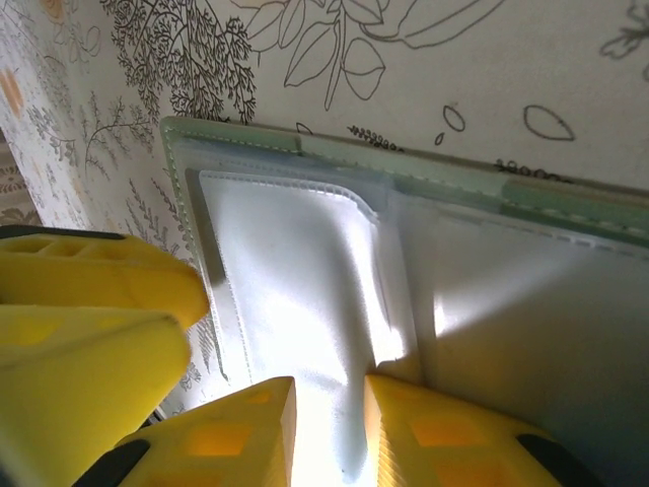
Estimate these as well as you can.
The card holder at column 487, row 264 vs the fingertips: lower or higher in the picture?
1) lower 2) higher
2

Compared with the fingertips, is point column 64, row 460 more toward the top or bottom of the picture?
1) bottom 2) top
1

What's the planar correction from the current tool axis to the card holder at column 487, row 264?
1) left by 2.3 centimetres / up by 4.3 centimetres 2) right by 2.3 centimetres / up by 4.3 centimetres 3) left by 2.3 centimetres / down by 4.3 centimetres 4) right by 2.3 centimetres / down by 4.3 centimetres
2

